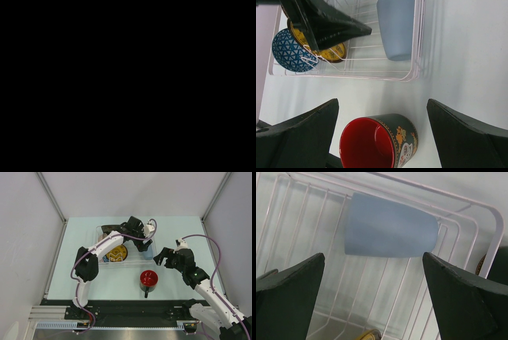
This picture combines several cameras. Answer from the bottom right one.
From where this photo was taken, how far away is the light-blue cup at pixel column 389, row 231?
Approx. 19.1 cm.
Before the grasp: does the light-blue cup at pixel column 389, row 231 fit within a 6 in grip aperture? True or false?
True.
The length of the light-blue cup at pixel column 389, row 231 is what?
Approx. 11.0 cm.
